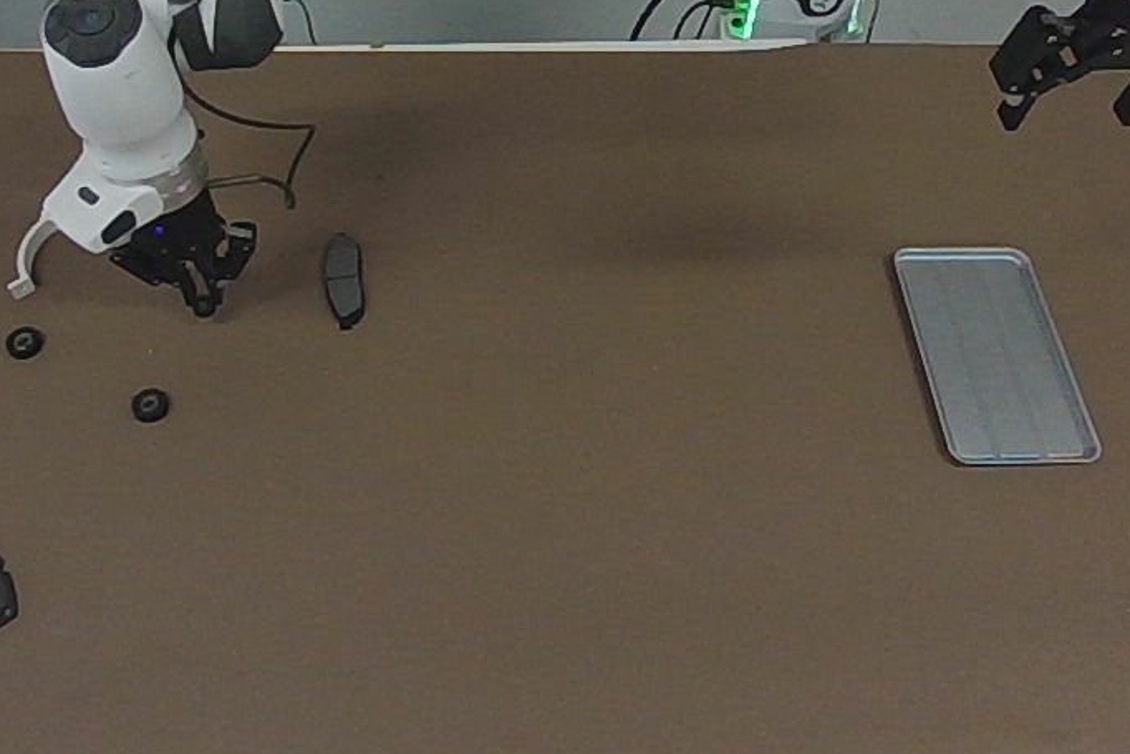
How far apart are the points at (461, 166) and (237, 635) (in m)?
0.534
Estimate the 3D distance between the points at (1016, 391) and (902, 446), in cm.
13.2
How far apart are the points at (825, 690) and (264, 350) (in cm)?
58.4
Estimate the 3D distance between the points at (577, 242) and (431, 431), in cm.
26.3
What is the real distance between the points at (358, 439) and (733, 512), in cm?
34.5
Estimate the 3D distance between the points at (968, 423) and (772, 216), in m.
0.288
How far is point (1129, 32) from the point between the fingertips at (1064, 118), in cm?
11.9
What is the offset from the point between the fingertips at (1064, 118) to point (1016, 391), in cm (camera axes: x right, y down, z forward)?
7.0, 23.5, 21.4
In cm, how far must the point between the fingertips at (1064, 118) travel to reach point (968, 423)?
32.7
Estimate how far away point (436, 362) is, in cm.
99.1
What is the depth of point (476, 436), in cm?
94.3
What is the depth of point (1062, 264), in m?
1.068
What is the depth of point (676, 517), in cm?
90.2
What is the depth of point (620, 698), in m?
0.812
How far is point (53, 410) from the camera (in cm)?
94.8
